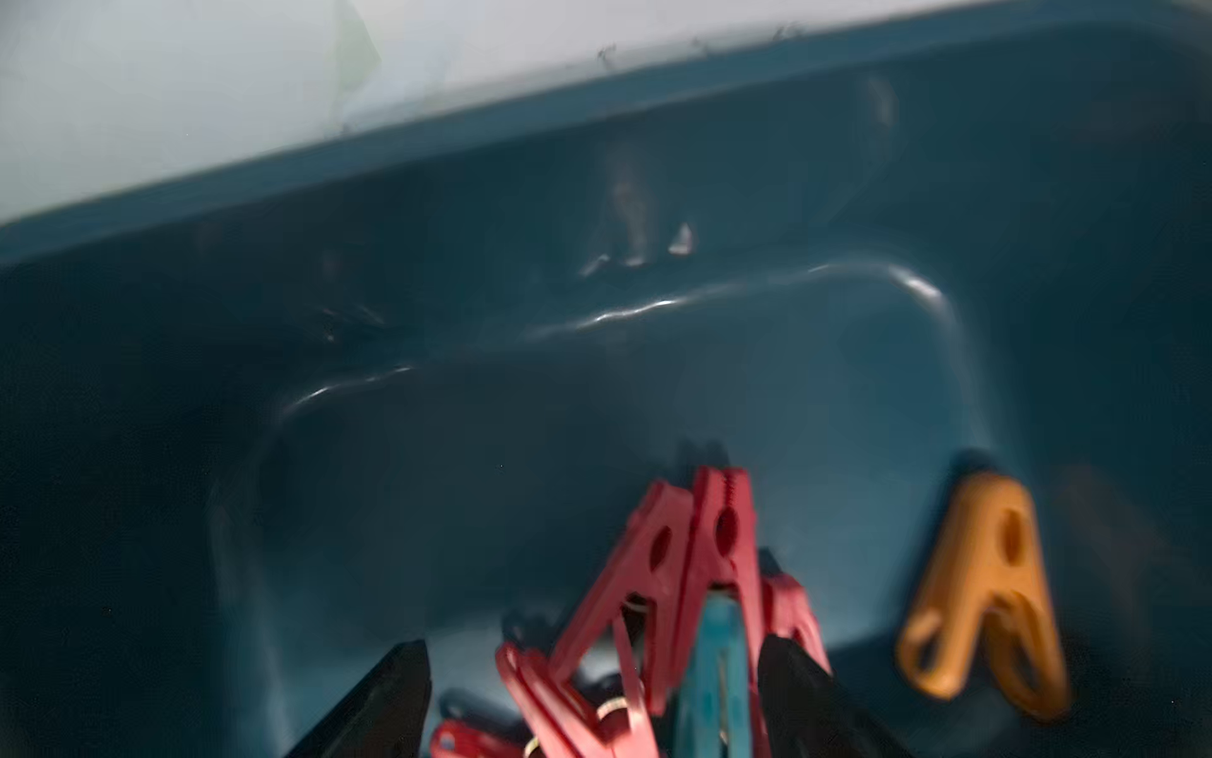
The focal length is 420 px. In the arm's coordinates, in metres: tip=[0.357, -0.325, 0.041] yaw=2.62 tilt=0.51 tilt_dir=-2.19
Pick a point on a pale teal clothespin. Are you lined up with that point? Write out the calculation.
Pale teal clothespin: at (713, 693)
Spot straight below the gripper: (590, 613)
Error right in the image ≈ 0.031 m
Error up in the image ≈ -0.017 m
Image right, in the arm's axes = (cos(yaw), sin(yaw)) = (cos(2.62), sin(2.62)) = (-0.867, 0.498)
Image up, in the arm's axes = (-sin(yaw), cos(yaw)) = (-0.498, -0.867)
Move = error right × image right + error up × image up = 0.031 × (-0.867, 0.498) + (-0.017) × (-0.498, -0.867) = (-0.018, 0.030) m
Goal = tip + move = (0.357, -0.325) + (-0.018, 0.030) = (0.339, -0.295) m
Length of the move = √((-0.018)² + 0.030²) = 0.035 m
Lined up (within 0.02 m)? 0.035 ≥ 0.02, so no
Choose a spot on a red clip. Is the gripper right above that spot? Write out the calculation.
Red clip: at (784, 598)
Spot straight below the gripper: (590, 613)
Error right in the image ≈ 0.051 m
Error up in the image ≈ 0.003 m
Image right, in the arm's axes = (cos(yaw), sin(yaw)) = (cos(2.62), sin(2.62)) = (-0.867, 0.498)
Image up, in the arm's axes = (-sin(yaw), cos(yaw)) = (-0.498, -0.867)
Move = error right × image right + error up × image up = 0.051 × (-0.867, 0.498) + 0.003 × (-0.498, -0.867) = (-0.046, 0.023) m
Goal = tip + move = (0.357, -0.325) + (-0.046, 0.023) = (0.311, -0.302) m
Length of the move = √((-0.046)² + 0.023²) = 0.051 m
Lined up (within 0.02 m)? 0.051 ≥ 0.02, so no
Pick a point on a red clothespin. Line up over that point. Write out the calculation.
Red clothespin: at (574, 733)
Spot straight below the gripper: (590, 613)
Error right in the image ≈ -0.004 m
Error up in the image ≈ -0.028 m
Image right, in the arm's axes = (cos(yaw), sin(yaw)) = (cos(2.62), sin(2.62)) = (-0.867, 0.498)
Image up, in the arm's axes = (-sin(yaw), cos(yaw)) = (-0.498, -0.867)
Move = error right × image right + error up × image up = -0.004 × (-0.867, 0.498) + (-0.028) × (-0.498, -0.867) = (0.017, 0.022) m
Goal = tip + move = (0.357, -0.325) + (0.017, 0.022) = (0.374, -0.303) m
Length of the move = √(0.017² + 0.022²) = 0.028 m
Lined up already (within 0.02 m)? 0.028 ≥ 0.02, so no
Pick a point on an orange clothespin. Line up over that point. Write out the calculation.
Orange clothespin: at (986, 582)
Spot straight below the gripper: (590, 613)
Error right in the image ≈ 0.103 m
Error up in the image ≈ 0.008 m
Image right, in the arm's axes = (cos(yaw), sin(yaw)) = (cos(2.62), sin(2.62)) = (-0.867, 0.498)
Image up, in the arm's axes = (-sin(yaw), cos(yaw)) = (-0.498, -0.867)
Move = error right × image right + error up × image up = 0.103 × (-0.867, 0.498) + 0.008 × (-0.498, -0.867) = (-0.093, 0.044) m
Goal = tip + move = (0.357, -0.325) + (-0.093, 0.044) = (0.264, -0.281) m
Length of the move = √((-0.093)² + 0.044²) = 0.103 m
Lined up already (within 0.02 m)? 0.103 ≥ 0.02, so no
